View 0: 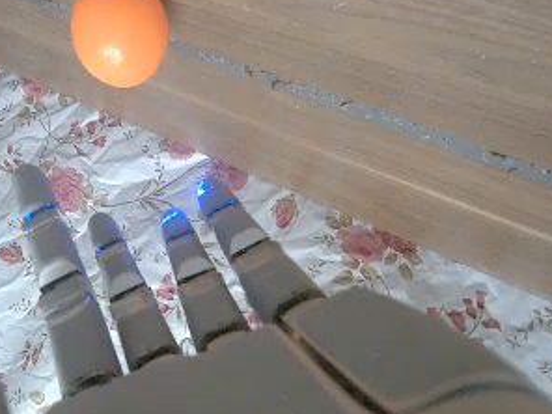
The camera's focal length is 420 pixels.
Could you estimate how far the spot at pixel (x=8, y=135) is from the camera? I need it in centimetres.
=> 64.5
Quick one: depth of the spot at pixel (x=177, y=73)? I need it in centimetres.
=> 43.6
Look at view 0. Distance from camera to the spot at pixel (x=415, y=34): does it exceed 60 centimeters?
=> no
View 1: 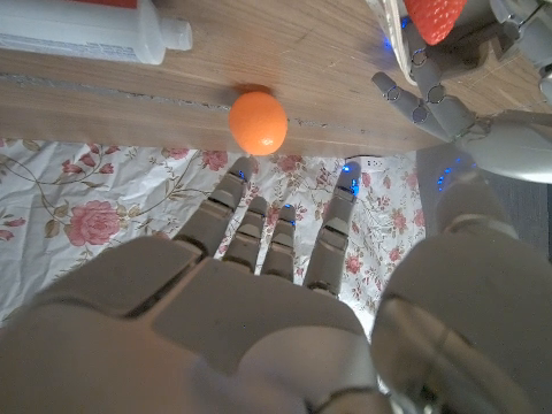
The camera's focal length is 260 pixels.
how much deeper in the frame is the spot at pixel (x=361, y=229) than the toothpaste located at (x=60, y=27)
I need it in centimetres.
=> 71.5
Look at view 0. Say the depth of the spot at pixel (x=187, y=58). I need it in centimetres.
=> 40.5
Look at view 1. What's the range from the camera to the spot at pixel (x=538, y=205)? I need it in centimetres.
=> 135.2
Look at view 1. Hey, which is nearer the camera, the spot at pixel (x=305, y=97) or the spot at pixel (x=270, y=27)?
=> spot at pixel (x=270, y=27)
